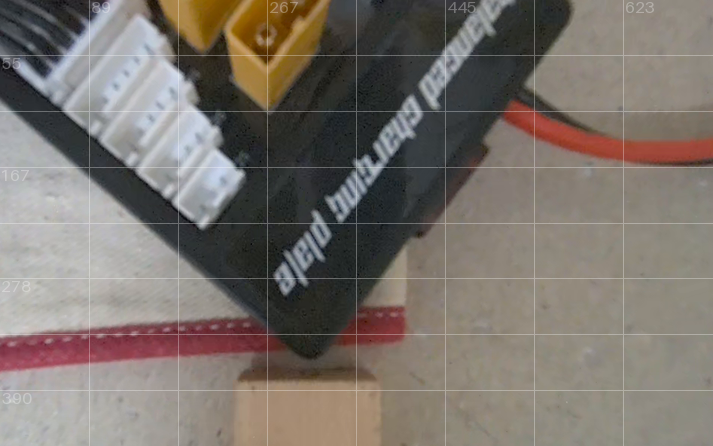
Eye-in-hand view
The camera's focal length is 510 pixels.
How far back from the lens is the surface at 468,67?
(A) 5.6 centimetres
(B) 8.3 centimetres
(B) 8.3 centimetres
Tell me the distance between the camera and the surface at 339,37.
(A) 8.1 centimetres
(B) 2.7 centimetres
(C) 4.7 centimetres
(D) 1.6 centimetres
(A) 8.1 centimetres
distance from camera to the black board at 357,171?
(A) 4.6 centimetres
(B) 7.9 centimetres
(B) 7.9 centimetres
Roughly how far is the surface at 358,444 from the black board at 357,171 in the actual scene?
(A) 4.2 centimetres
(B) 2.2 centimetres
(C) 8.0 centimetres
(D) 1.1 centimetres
(A) 4.2 centimetres
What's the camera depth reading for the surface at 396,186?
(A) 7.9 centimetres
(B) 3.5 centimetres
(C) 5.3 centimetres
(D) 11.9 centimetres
(A) 7.9 centimetres
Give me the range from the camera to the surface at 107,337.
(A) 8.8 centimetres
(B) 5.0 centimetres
(A) 8.8 centimetres
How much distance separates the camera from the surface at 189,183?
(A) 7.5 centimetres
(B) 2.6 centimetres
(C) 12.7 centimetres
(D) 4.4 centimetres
(A) 7.5 centimetres
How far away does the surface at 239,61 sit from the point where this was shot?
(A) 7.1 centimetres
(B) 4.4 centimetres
(A) 7.1 centimetres
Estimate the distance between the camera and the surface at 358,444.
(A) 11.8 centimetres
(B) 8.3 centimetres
(B) 8.3 centimetres
